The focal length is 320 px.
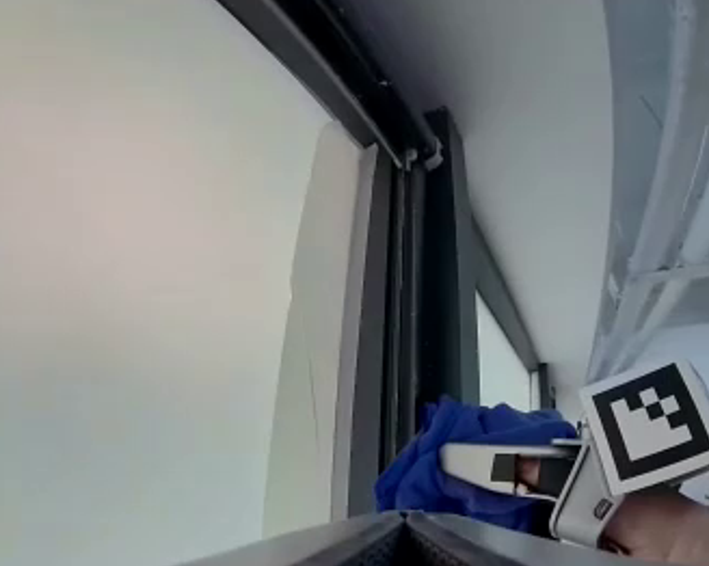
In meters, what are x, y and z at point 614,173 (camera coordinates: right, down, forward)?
(0.478, -0.232, 0.506)

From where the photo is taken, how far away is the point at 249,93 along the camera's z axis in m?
0.30

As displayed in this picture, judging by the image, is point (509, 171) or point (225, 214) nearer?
point (225, 214)

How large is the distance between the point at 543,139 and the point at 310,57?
412mm

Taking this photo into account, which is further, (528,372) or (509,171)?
(528,372)

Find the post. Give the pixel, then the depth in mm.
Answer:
(413, 338), 306 mm

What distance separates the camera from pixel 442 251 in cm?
36.5

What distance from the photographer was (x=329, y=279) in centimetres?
34.8

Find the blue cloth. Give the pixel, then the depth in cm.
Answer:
(426,459), 21.8 cm

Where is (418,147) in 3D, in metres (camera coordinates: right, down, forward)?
(0.074, -0.168, 0.394)

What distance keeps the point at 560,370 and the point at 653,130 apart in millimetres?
1619

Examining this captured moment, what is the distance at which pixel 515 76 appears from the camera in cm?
41.4

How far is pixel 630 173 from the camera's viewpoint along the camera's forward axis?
73.7 centimetres

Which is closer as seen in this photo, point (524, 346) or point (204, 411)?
point (204, 411)

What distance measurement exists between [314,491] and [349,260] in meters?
0.25

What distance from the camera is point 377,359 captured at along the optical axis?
30.7 centimetres

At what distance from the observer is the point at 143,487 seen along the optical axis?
15.4 centimetres

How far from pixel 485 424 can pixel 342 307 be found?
0.19m

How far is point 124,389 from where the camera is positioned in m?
0.17
